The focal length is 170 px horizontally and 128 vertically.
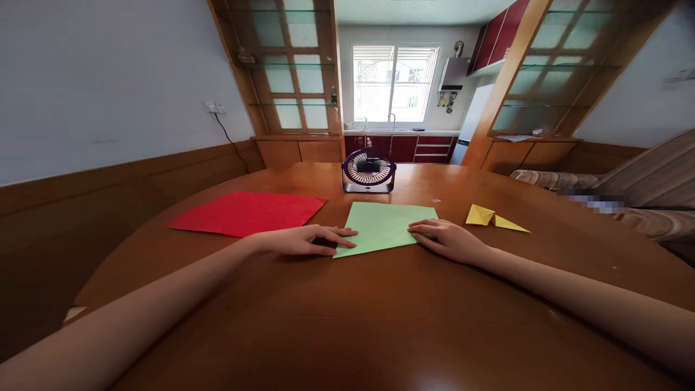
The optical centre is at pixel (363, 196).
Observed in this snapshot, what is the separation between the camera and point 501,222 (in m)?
0.387

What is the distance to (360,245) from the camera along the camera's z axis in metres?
0.324

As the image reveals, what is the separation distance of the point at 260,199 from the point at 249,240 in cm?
30.1

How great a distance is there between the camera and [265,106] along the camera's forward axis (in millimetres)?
1704

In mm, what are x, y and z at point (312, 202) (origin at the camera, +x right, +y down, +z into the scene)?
(-141, 22, 480)

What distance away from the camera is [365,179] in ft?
1.746

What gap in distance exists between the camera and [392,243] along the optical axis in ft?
1.080

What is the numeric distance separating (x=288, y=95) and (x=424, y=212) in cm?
203.0

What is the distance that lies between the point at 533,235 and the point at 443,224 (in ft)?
0.749

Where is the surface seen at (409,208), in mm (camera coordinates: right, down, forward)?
(121, 39, 451)

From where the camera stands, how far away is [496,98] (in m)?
1.577

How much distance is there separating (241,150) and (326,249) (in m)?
1.690

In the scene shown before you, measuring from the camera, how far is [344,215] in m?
0.423

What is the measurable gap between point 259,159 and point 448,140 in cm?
308.7

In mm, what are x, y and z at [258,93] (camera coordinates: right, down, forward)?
(-990, -1301, 1637)

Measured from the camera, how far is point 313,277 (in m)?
0.260

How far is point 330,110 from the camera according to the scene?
1691 mm
